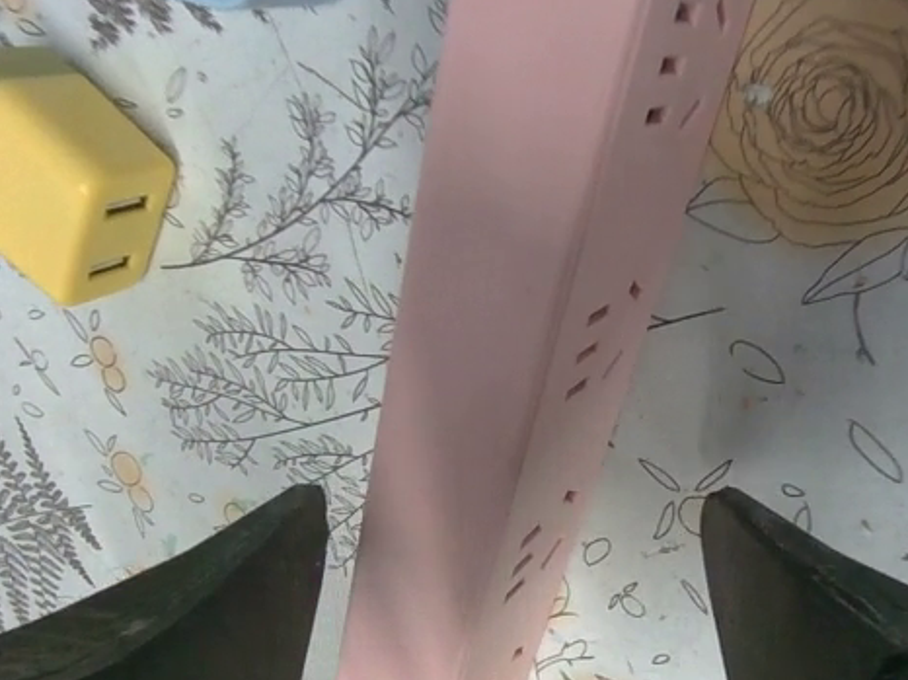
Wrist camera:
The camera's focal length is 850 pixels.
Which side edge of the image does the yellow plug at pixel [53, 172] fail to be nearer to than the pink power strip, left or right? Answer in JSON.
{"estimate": "right"}

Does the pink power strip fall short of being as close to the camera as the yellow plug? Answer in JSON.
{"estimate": "no"}

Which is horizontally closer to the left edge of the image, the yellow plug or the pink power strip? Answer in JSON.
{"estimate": "the yellow plug"}

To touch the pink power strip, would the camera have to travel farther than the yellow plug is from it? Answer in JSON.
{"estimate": "no"}

